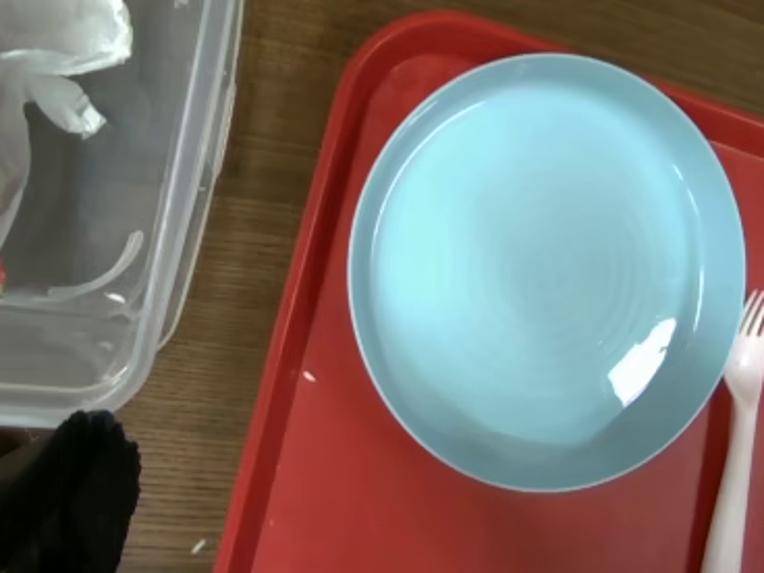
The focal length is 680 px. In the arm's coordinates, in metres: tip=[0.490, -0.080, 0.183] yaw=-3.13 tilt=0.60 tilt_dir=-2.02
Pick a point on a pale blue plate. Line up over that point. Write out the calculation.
Pale blue plate: pixel (547, 231)
Going straight down, the gripper lands at: (320, 323)
Gap right in the picture ≈ 0.099 m
Gap up in the picture ≈ 0.040 m
Picture right, in the arm's axes = (cos(yaw), sin(yaw)) = (cos(-3.13), sin(-3.13)) = (-1.000, -0.012)
Picture up, in the arm's axes = (-sin(yaw), cos(yaw)) = (0.012, -1.000)
Move = gap right × picture right + gap up × picture up = 0.099 × (-1.000, -0.012) + 0.040 × (0.012, -1.000) = (-0.099, -0.041) m
Target = tip + move = (0.490, -0.080) + (-0.099, -0.041) = (0.391, -0.121) m
Length of the move = √((-0.099)² + (-0.041)²) = 0.107 m
Already lined up (within 0.02 m)? 0.107 ≥ 0.02, so no
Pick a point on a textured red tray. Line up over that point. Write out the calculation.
Textured red tray: pixel (353, 509)
Going straight down, the gripper lands at: (320, 323)
Gap right in the picture ≈ 0.016 m
Gap up in the picture ≈ -0.077 m
Picture right, in the arm's axes = (cos(yaw), sin(yaw)) = (cos(-3.13), sin(-3.13)) = (-1.000, -0.012)
Picture up, in the arm's axes = (-sin(yaw), cos(yaw)) = (0.012, -1.000)
Move = gap right × picture right + gap up × picture up = 0.016 × (-1.000, -0.012) + (-0.077) × (0.012, -1.000) = (-0.017, 0.077) m
Target = tip + move = (0.490, -0.080) + (-0.017, 0.077) = (0.473, -0.003) m
Length of the move = √((-0.017)² + 0.077²) = 0.079 m
Already lined up (within 0.02 m)? 0.079 ≥ 0.02, so no
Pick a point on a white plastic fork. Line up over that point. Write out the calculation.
White plastic fork: pixel (744, 370)
Going straight down, the gripper lands at: (320, 323)
Gap right in the picture ≈ 0.204 m
Gap up in the picture ≈ -0.025 m
Picture right, in the arm's axes = (cos(yaw), sin(yaw)) = (cos(-3.13), sin(-3.13)) = (-1.000, -0.012)
Picture up, in the arm's axes = (-sin(yaw), cos(yaw)) = (0.012, -1.000)
Move = gap right × picture right + gap up × picture up = 0.204 × (-1.000, -0.012) + (-0.025) × (0.012, -1.000) = (-0.204, 0.023) m
Target = tip + move = (0.490, -0.080) + (-0.204, 0.023) = (0.286, -0.057) m
Length of the move = √((-0.204)² + 0.023²) = 0.205 m
Already lined up (within 0.02 m)? 0.205 ≥ 0.02, so no
